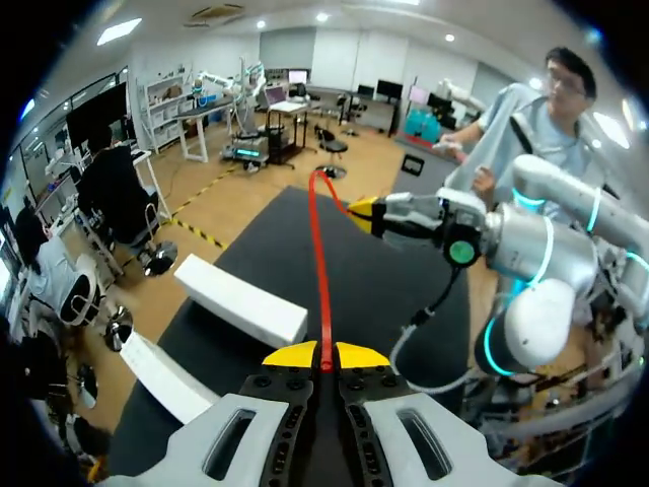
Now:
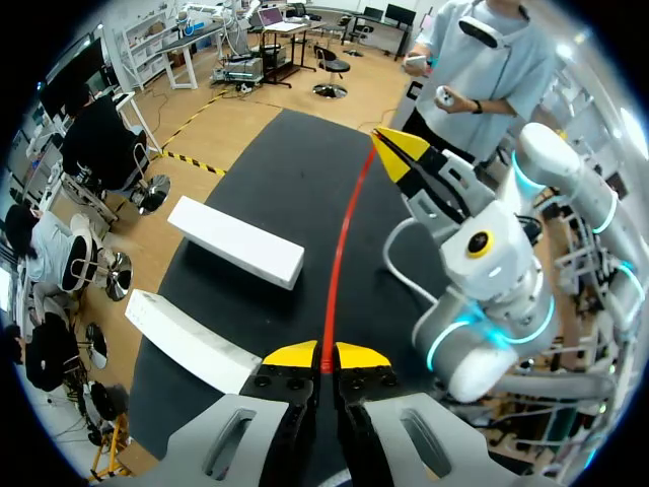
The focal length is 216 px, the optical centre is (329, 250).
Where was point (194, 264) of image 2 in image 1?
[196, 323]
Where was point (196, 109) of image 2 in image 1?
[205, 182]
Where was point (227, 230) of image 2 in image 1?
[232, 291]
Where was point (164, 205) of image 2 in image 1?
[170, 269]
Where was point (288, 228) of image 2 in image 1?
[291, 297]
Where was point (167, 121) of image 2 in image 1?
[179, 190]
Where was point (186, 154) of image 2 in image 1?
[194, 225]
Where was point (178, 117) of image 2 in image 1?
[189, 188]
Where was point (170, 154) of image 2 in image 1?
[180, 223]
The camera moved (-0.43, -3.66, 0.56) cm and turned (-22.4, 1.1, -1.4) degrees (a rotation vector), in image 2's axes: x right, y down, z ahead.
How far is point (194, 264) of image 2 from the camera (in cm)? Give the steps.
In image 1: (196, 323)
Lens distortion: too large to triangulate
Estimated depth ≈ 41.6 cm
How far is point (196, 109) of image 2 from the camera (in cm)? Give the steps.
In image 1: (205, 182)
Lens distortion: too large to triangulate
Estimated depth ≈ 161.1 cm
